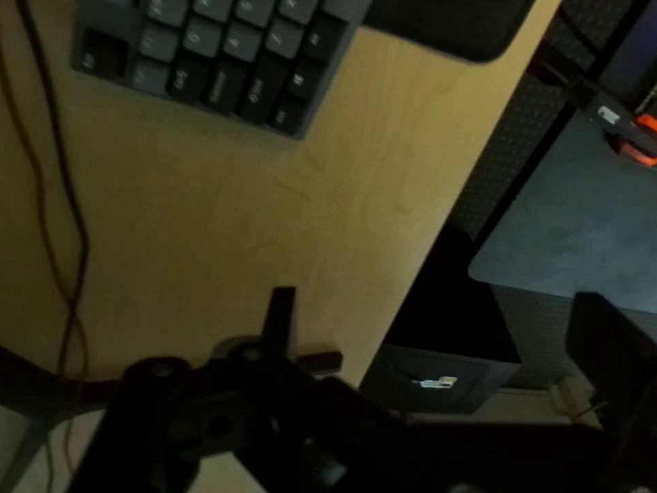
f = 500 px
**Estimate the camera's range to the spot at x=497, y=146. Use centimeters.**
about 118.3 cm

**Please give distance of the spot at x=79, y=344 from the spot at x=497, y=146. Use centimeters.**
about 101.1 cm

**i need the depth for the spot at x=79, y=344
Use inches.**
about 18.1 in

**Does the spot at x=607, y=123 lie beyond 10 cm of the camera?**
yes

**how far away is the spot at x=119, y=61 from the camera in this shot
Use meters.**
about 0.261 m

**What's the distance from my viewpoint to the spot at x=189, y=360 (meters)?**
about 0.487 m

